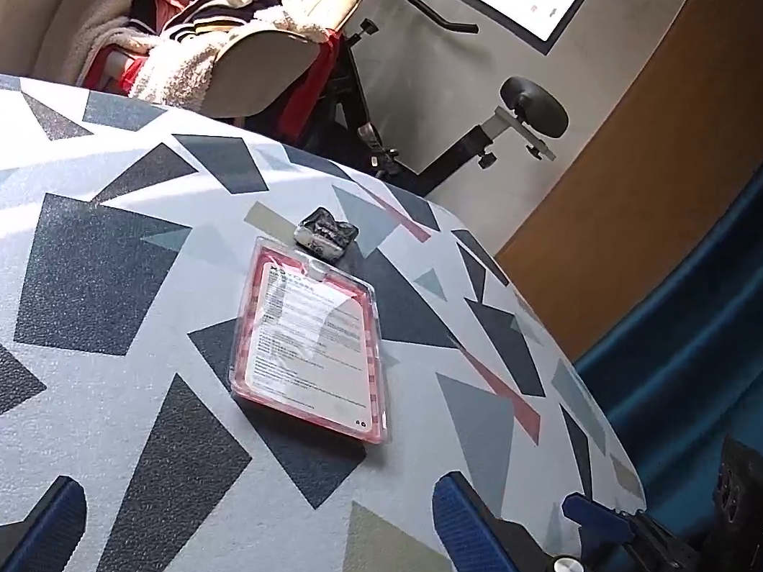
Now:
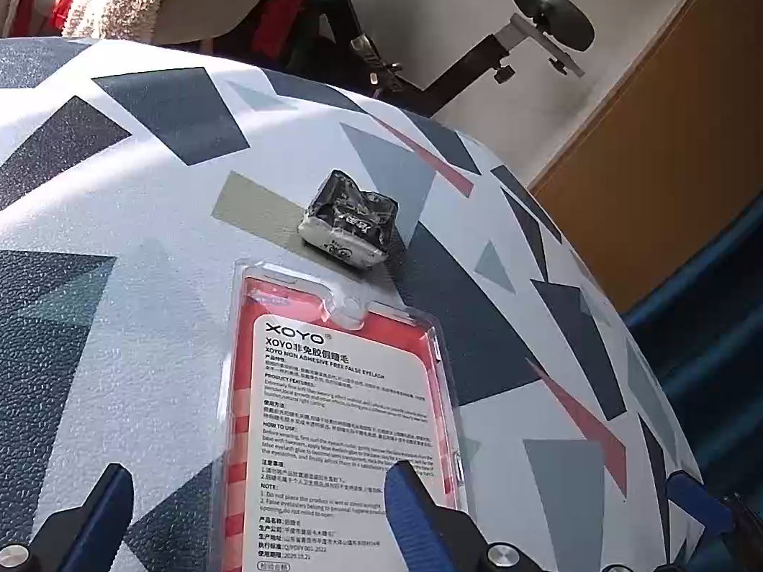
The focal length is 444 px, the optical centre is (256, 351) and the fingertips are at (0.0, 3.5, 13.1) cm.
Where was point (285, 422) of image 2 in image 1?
[276, 304]
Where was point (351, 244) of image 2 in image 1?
[323, 243]
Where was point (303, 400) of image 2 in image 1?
[287, 299]
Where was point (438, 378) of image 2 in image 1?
[369, 314]
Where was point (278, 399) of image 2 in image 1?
[273, 295]
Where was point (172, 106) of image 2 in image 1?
[224, 159]
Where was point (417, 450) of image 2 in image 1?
[350, 338]
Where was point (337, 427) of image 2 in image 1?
[304, 313]
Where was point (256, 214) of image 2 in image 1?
[270, 225]
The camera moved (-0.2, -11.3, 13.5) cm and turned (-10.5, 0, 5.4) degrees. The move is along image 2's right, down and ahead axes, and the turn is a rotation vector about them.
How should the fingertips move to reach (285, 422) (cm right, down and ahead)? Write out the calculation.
Match in image 1: (276, 304)
Lens distortion: small
With the camera's turn undone = (276, 304) rotated by (10.5, 0, -5.4) degrees = (268, 217)
Shift in y = 217 − 422 = -205 px
Pixels from centre = 217 − 351 = -134 px
Depth = (focal length × move down − pixels from centre × move ahead) / shift = (444 × (-11.3) − (-134) × 13.5) / (-205) = (-5017.2 − (-1809)) / (-205) = -3208.2 / (-205) = 15.6 cm
Right of the camera = (x − centre x) × depth / focal length = (285 − 256) × 15.6 / 444 = 1.0 cm
Down from the camera = (y − centre y) × depth / focal length = (422 − 351) × 15.6 / 444 = 2.5 cm
From the fingertips = (right, down, depth) − fingertips = (1.0, 2.5, 15.6) − (0.0, 3.5, 13.1) = (1.0, -1.0, 2.5) cm
Between the fingers? no
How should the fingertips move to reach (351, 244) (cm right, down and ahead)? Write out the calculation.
Match in image 1: (323, 243)
Lens distortion: small
With the camera's turn undone = (323, 243) rotated by (10.5, 0, -5.4) degrees = (312, 145)
Shift in y = 145 − 244 = -99 px
Pixels from centre = 145 − 351 = -206 px
Depth = (focal length × move down − pixels from centre × move ahead) / shift = (444 × (-11.3) − (-206) × 13.5) / (-99) = (-5017.2 − (-2781)) / (-99) = -2236.2 / (-99) = 22.6 cm
Right of the camera ≈ 5.0 cm
Down from the camera ≈ -5.6 cm
From the fingertips = (right, down, depth) − fingertips = (5.0, -5.6, 22.6) − (0.0, 3.5, 13.1) = (5.0, -9.1, 9.5) cm
Between the fingers? no
